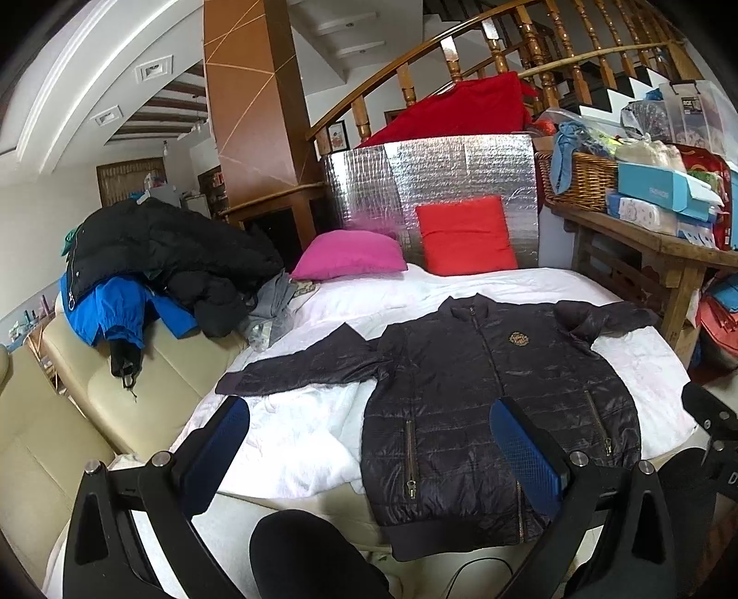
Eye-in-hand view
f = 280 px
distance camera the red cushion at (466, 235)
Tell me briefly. 115.5cm or so.
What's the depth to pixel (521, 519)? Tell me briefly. About 29.6cm from the camera.
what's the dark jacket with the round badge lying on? on the white bed
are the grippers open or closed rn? both open
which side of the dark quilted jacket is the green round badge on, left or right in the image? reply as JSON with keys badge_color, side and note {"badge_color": "gold/orange-brown", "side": "right", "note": "the badge isn't green"}
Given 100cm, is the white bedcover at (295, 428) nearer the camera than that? Yep
